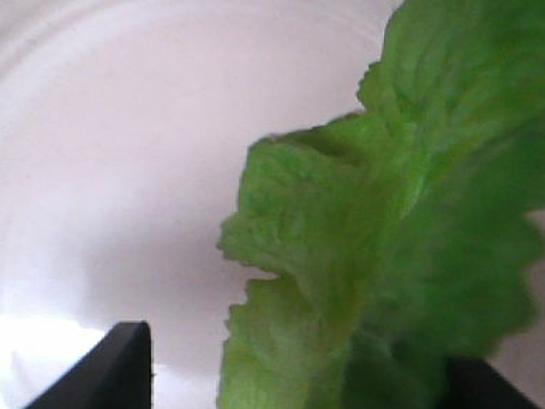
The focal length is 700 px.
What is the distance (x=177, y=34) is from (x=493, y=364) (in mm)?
120

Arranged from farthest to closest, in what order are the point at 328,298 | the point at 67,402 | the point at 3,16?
the point at 3,16, the point at 328,298, the point at 67,402

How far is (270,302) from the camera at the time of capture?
176 millimetres

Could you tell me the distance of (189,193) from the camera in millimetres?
186

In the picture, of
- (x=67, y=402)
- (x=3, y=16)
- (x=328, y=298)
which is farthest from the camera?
(x=3, y=16)

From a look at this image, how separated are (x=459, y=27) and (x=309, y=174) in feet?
0.200

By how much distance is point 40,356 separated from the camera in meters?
0.184

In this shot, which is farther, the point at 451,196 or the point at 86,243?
the point at 86,243

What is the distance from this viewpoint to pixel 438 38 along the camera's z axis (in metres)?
0.135

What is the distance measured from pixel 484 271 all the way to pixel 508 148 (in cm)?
1.8

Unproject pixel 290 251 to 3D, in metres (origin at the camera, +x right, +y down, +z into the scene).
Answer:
(0.004, 0.012, 0.169)

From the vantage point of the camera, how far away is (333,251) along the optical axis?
0.152m

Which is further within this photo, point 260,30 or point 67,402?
point 260,30

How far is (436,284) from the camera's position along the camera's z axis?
0.300ft

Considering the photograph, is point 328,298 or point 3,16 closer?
point 328,298

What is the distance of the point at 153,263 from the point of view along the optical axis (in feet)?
0.610

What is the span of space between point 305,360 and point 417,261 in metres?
0.072

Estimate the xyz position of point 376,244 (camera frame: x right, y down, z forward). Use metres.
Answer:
(0.020, 0.008, 0.135)

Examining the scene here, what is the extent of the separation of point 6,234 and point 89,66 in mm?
48

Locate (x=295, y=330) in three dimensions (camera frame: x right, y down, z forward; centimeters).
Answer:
(0.6, 3.0, 16.7)

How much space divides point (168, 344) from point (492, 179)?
11.8 cm

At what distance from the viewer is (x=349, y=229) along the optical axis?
0.494 ft

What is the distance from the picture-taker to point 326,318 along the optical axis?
0.487 feet
